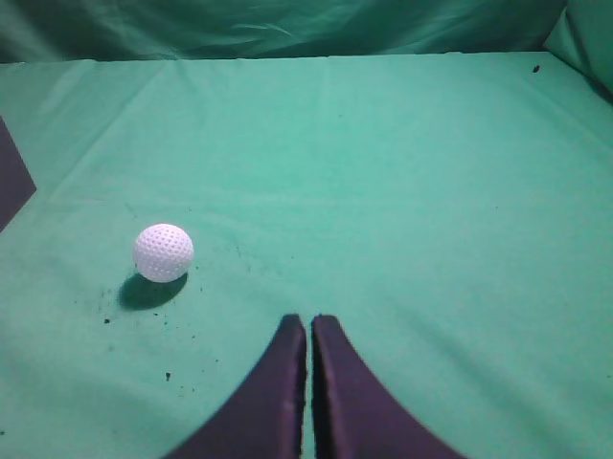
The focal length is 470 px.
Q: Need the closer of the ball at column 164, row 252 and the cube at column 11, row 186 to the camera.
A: ball
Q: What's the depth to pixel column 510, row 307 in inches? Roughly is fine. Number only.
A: 11
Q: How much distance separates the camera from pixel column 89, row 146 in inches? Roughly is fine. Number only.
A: 19
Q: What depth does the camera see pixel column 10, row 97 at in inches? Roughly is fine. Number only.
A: 24
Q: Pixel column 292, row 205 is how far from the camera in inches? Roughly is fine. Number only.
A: 15
